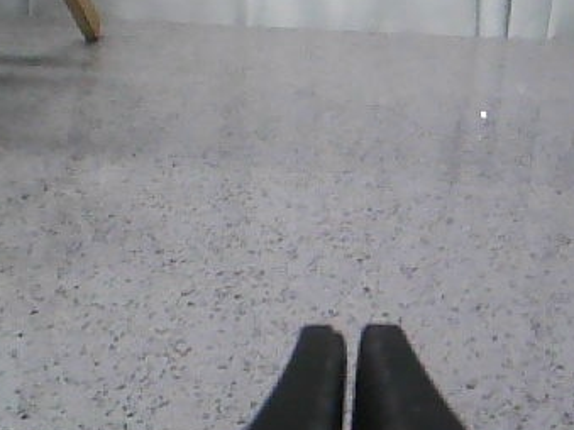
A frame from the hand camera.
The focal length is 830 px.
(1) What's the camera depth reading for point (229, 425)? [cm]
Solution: 25.4 centimeters
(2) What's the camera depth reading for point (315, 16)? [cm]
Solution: 69.3 centimeters
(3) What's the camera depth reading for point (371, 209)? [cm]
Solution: 38.3 centimeters
